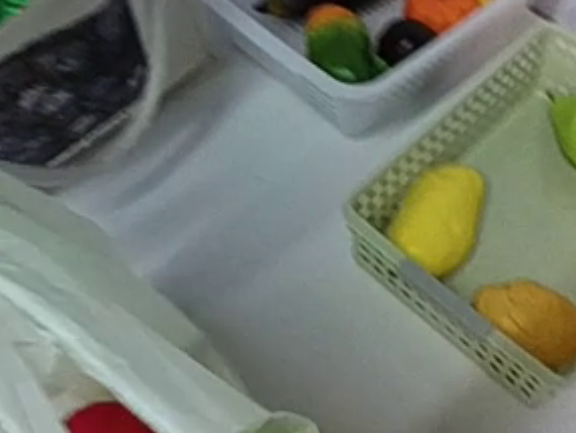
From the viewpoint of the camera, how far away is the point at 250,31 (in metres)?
0.58

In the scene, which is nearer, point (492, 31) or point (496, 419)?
point (496, 419)

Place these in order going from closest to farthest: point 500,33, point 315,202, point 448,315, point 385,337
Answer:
point 448,315, point 385,337, point 315,202, point 500,33

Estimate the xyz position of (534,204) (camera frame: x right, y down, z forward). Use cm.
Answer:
(21.4, -0.7, 57.7)

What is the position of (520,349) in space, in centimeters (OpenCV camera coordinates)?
(15.0, 8.9, 43.0)

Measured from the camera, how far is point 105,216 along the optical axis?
1.960ft

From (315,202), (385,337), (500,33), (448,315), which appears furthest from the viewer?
(500,33)

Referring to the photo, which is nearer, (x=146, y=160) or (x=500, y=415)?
(x=500, y=415)

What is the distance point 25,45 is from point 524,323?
1.272ft

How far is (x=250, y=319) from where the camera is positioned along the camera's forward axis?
1.765ft

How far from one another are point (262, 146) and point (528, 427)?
337mm

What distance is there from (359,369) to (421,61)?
251mm

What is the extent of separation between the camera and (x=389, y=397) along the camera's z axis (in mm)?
497

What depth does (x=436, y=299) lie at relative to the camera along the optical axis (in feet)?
1.50

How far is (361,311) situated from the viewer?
53.6 centimetres

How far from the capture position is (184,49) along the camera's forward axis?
0.65 metres

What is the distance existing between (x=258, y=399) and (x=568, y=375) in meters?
0.22

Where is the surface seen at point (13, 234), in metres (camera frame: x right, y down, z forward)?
(-0.100, 0.009, 0.241)

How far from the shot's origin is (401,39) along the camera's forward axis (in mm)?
623

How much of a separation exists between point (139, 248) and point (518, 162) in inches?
13.46

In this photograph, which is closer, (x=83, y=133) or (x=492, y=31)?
(x=83, y=133)

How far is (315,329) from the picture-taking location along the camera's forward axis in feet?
1.74

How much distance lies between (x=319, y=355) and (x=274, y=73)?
283 millimetres
